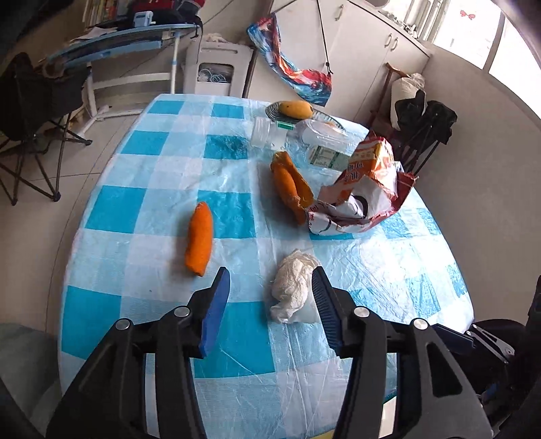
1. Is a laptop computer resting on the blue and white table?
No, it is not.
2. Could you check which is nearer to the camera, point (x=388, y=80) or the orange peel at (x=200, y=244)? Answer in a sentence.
The orange peel at (x=200, y=244) is closer.
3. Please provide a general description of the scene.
A table with a blue and white patterned surface holds several items, including orange-brown objects, a crumpled white piece, a clear container and a shiny crumpled packet. Black gripper fingers extend into view from the bottom of the photo. Chairs, white cabinets and another table are visible in the background.
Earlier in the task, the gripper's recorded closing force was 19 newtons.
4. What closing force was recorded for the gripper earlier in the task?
19 newtons
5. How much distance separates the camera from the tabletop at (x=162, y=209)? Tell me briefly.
About 17 cm from the camera.
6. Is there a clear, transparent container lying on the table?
Yes, a clear container is lying on the table.
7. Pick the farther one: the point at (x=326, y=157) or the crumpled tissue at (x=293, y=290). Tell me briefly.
The point at (x=326, y=157).
